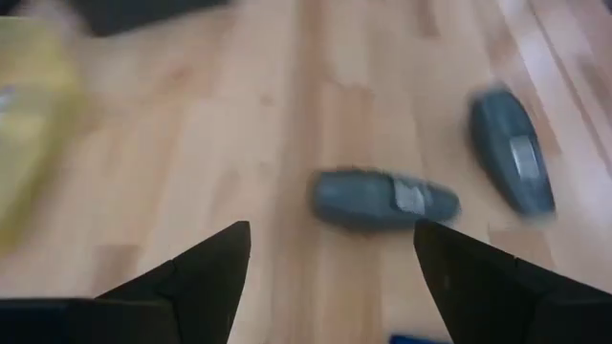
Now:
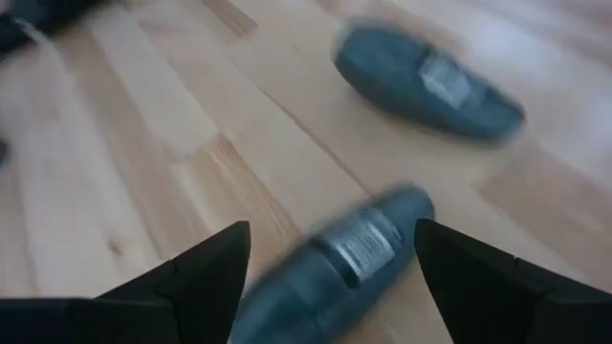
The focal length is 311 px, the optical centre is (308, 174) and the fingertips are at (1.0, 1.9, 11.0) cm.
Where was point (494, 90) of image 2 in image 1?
[549, 185]
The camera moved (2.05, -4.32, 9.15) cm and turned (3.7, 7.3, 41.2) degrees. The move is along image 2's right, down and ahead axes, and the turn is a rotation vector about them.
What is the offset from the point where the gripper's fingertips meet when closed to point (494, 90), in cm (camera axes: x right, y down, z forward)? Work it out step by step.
Match in image 1: (549, 185)
Lens distortion: small
Without the rotation = (549, 185) rotated by (-3.7, -7.3, -41.2) degrees = (452, 67)
Disparity in x = 452 - 494 = -42 px
Pixels from centre = 452 - 308 = 144 px
Depth = (focal length · move right - pixels from centre · move ahead) / disparity = (311 · 2.05 - 144 · 9.15) / (-42) = (637.55 - 1317.6) / (-42) = -680.05 / (-42) = 16.2 cm
Right of the camera ≈ 9.9 cm
Down from the camera ≈ -4.5 cm
From the fingertips = (right, down, depth) - fingertips = (9.9, -4.5, 16.2) - (1.0, 1.9, 11.0) = (8.9, -6.4, 5.2) cm
Between the fingers? no
